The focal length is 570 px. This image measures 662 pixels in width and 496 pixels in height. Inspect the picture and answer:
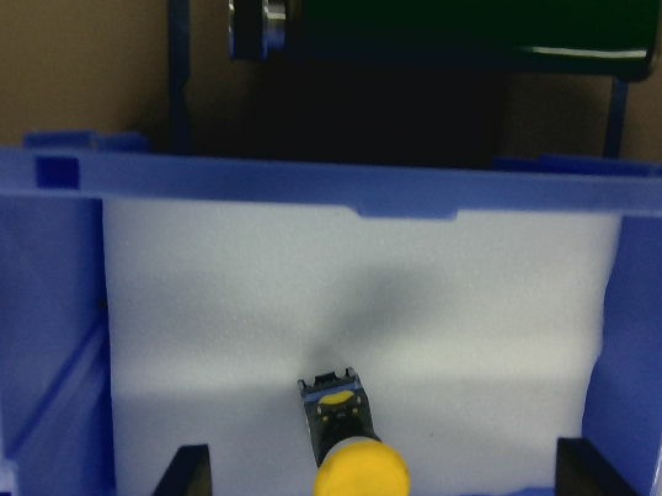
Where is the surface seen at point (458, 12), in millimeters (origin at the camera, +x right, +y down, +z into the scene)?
(52, -95, 232)

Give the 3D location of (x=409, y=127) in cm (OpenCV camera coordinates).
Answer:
(4.3, -6.6, 31.1)

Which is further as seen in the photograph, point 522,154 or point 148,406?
point 522,154

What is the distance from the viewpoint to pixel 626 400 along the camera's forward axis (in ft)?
1.02

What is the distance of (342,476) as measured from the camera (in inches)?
9.13

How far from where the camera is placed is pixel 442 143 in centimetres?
31.6

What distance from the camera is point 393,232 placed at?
0.947ft

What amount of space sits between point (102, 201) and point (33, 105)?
6.1 cm

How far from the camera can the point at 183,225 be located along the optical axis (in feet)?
0.89

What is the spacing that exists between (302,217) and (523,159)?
0.435 ft

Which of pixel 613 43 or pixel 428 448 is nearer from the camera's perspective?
pixel 613 43

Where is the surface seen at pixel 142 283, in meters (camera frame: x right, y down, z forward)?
(-0.090, 0.017, 0.274)

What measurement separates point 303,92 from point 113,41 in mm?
96

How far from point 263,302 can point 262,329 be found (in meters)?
0.01

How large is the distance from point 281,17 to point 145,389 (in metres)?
0.19

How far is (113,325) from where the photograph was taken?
0.903ft

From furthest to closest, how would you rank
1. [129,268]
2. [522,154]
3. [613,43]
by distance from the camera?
[522,154], [129,268], [613,43]

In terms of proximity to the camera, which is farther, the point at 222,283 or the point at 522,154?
the point at 522,154

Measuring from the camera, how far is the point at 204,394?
29.1 cm

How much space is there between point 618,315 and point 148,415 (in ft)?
0.83

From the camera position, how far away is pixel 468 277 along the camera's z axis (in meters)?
0.30

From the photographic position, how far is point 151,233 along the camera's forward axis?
271 mm

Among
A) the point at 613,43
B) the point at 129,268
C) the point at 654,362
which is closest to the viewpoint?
the point at 613,43
